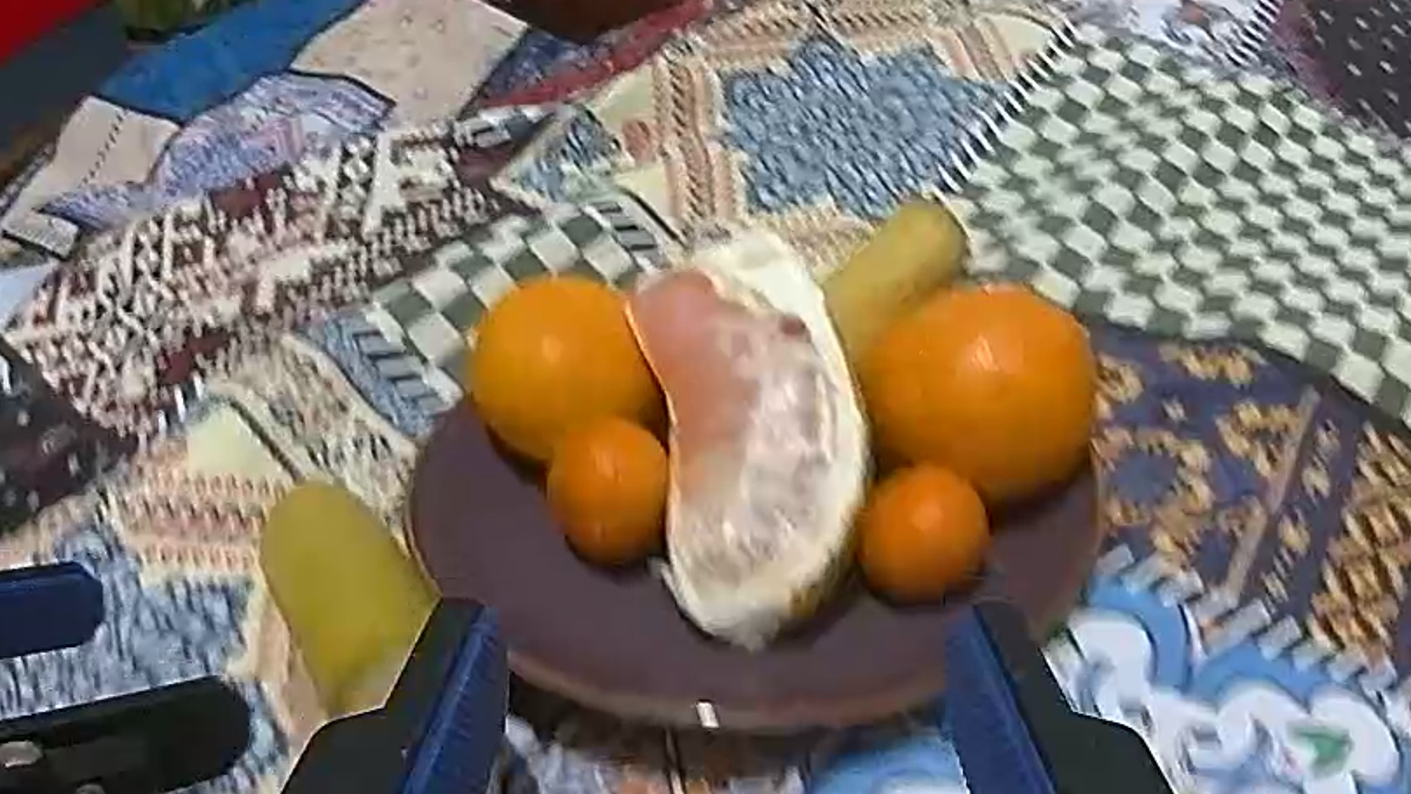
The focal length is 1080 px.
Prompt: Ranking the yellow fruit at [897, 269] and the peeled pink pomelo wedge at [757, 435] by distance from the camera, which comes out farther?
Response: The yellow fruit

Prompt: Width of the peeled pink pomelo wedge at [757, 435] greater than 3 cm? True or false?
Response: True

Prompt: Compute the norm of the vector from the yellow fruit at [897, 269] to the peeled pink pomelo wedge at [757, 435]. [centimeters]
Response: 9.3 cm

